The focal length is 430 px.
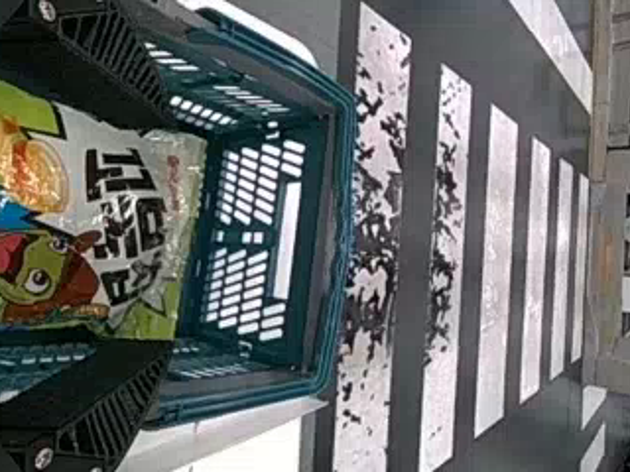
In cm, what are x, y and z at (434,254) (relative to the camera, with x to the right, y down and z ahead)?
(64.5, 10.2, 229.9)

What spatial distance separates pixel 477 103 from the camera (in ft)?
8.711

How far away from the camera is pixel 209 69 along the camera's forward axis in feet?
0.833

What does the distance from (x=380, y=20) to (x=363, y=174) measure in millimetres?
700

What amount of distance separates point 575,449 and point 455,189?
467.6 centimetres

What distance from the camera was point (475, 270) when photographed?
272.2 centimetres

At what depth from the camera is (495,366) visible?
119.38 inches

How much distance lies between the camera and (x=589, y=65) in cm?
513.8

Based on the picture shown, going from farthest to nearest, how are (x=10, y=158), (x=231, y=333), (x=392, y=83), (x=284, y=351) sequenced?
(x=392, y=83) → (x=231, y=333) → (x=284, y=351) → (x=10, y=158)

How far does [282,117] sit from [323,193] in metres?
0.074

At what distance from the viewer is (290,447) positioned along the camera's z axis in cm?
48.2

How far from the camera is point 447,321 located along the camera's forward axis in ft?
8.023

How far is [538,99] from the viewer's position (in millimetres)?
3613

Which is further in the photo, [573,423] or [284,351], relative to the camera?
[573,423]

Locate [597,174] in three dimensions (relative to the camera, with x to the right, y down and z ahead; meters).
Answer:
(3.602, -0.791, 5.314)

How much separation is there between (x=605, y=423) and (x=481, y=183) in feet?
21.272

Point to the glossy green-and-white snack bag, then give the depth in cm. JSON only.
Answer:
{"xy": [93, 227], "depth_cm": 27.3}

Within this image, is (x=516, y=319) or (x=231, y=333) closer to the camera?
(x=231, y=333)
